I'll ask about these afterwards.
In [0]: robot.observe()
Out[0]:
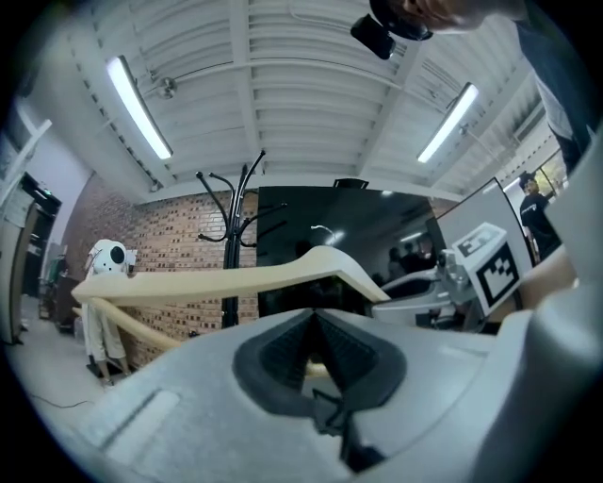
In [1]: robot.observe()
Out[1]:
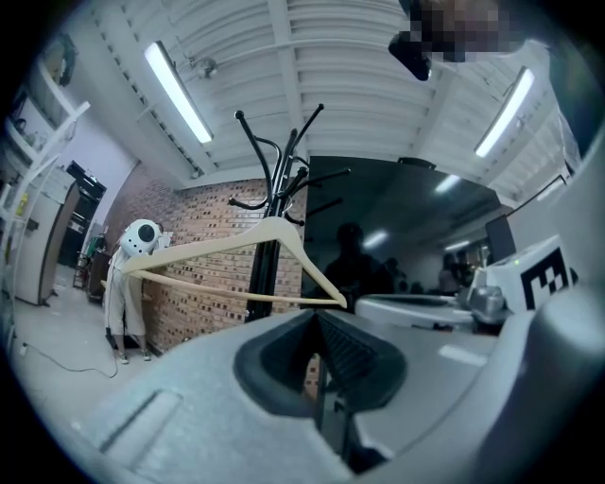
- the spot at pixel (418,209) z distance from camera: 0.41 m
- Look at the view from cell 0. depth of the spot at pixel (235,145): 1.40 m
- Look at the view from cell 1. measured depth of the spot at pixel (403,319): 0.08 m
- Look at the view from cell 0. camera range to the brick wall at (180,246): 1.24 m
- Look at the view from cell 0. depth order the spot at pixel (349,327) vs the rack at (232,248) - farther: the rack at (232,248)
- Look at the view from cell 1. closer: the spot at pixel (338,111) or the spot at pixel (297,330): the spot at pixel (297,330)
